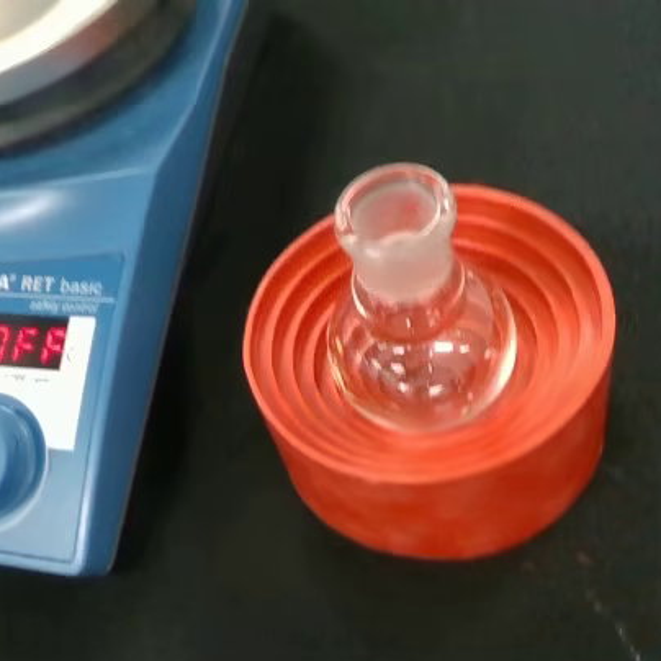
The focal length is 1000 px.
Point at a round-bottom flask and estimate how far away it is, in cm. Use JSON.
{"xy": [422, 328], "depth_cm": 24.6}
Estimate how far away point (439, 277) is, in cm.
23.3
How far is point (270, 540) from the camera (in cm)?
29.0
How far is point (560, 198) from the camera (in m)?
0.326
